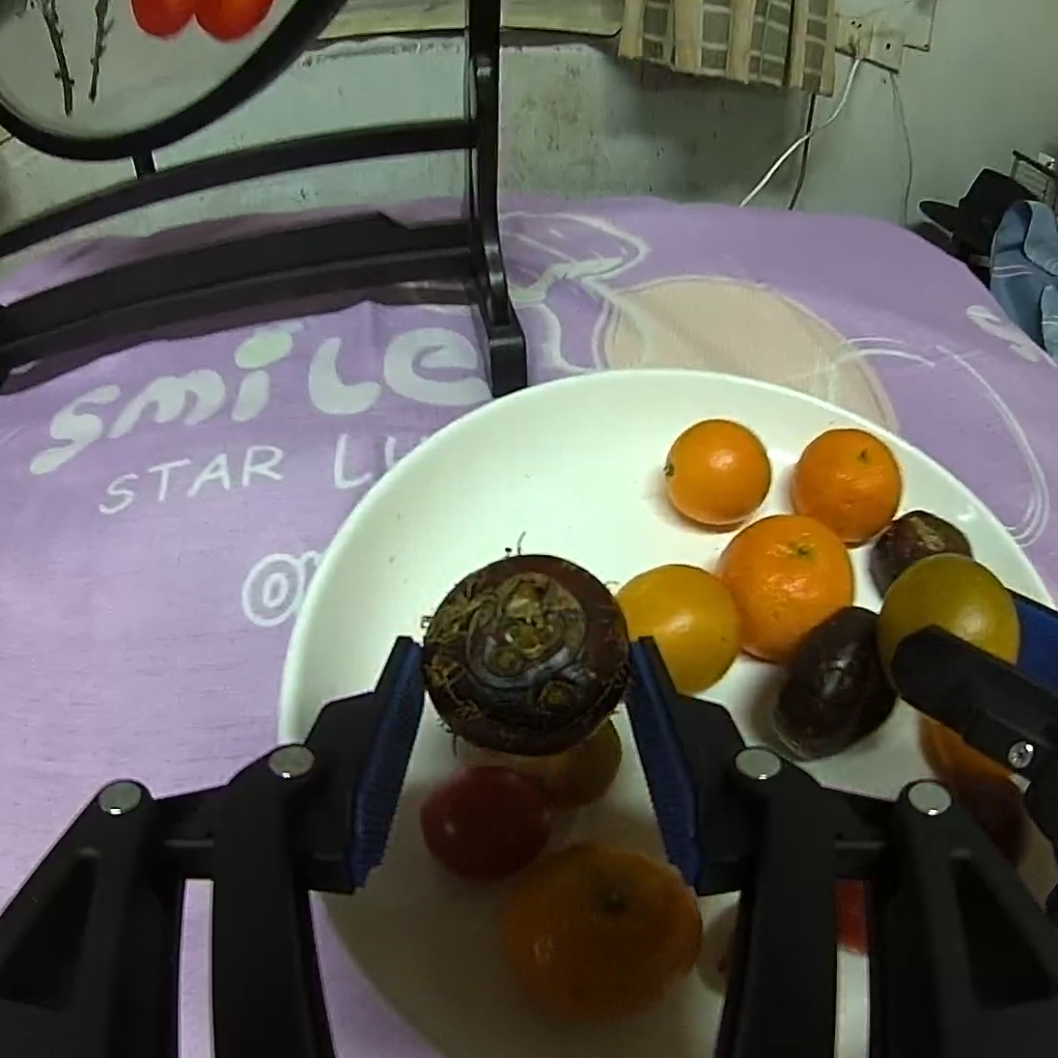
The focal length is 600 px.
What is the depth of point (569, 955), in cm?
8.8
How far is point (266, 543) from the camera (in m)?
0.195
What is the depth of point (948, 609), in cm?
10.2
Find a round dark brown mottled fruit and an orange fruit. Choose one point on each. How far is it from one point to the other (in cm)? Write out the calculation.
Round dark brown mottled fruit: pixel (524, 659), depth ≈ 10.8 cm
Orange fruit: pixel (847, 481), depth ≈ 18.4 cm
Offset across the image ≈ 11.7 cm
Depth offset = 18.4 - 10.8 = 7.6 cm
Total distance = √(offset across the image² + depth offset²) = √(11.7² + 7.6²) = 14.0 cm
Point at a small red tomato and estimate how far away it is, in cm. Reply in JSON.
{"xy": [487, 821], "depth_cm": 11.5}
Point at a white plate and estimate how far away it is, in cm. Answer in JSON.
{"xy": [557, 467], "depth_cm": 20.8}
